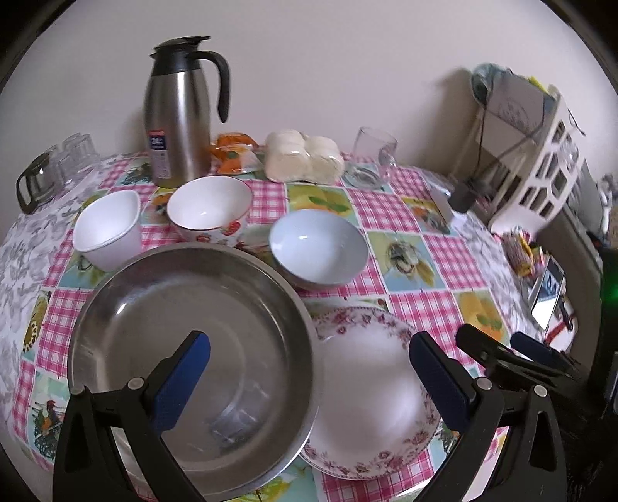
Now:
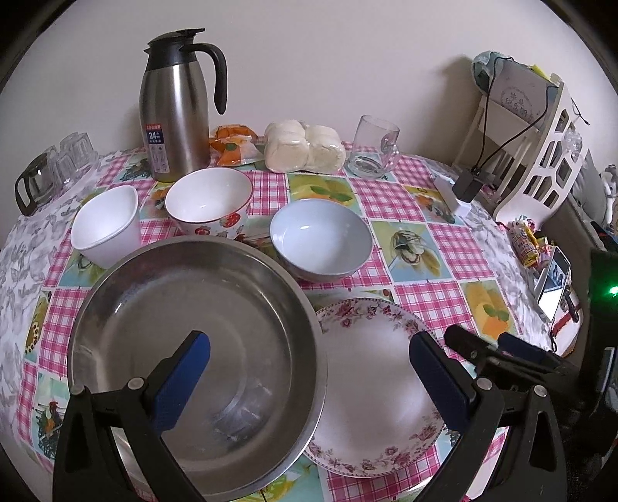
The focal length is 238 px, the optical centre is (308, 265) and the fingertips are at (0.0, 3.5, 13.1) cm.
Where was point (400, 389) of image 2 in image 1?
[393, 395]
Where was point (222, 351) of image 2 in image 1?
[222, 355]
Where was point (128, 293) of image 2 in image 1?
[129, 296]
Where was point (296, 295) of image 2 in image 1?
[294, 302]
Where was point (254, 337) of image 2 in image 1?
[252, 341]
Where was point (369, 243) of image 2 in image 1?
[365, 253]
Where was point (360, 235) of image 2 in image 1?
[356, 245]
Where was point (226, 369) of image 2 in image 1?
[225, 372]
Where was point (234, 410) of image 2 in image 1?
[232, 412]
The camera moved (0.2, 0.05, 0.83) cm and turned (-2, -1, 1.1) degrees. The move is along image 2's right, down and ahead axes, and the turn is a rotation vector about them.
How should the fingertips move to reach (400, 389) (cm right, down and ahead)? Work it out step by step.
Same point in image 1: (393, 395)
Lens distortion: too large to triangulate
Depth by eye ≈ 20.8 cm
Right of the camera ≈ 9.5 cm
Down from the camera ≈ 12.8 cm
Offset = (right, down, depth) − fingertips = (9.5, 12.8, 20.8) − (0.0, 3.5, 13.1) = (9.5, 9.3, 7.7) cm
Is that point where the fingertips would close? no
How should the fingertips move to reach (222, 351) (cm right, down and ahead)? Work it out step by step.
Same point in image 1: (222, 355)
Lens distortion: too large to triangulate
Depth by eye ≈ 18.7 cm
Right of the camera ≈ -7.4 cm
Down from the camera ≈ 7.5 cm
Offset = (right, down, depth) − fingertips = (-7.4, 7.5, 18.7) − (0.0, 3.5, 13.1) = (-7.4, 4.0, 5.6) cm
Is that point where the fingertips would close? no
